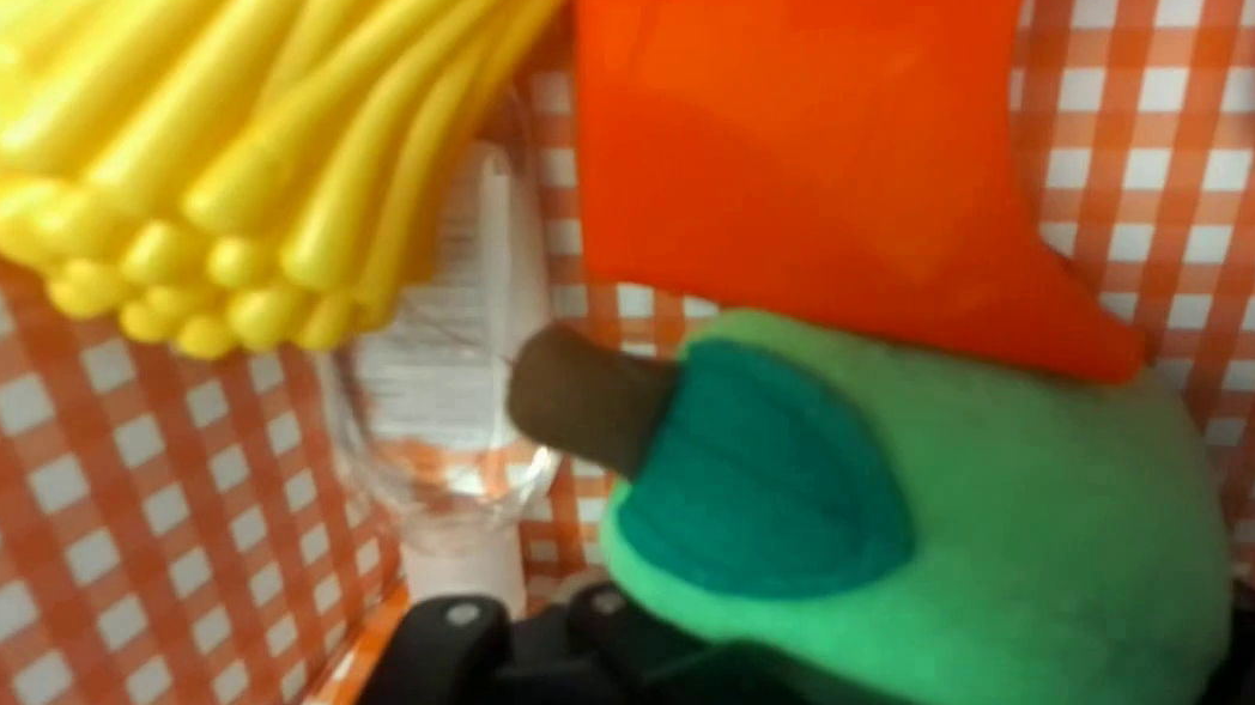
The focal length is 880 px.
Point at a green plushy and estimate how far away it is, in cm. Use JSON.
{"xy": [999, 587], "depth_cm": 9.7}
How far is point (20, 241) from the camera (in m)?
0.085
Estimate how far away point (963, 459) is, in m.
0.102
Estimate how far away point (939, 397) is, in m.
0.106
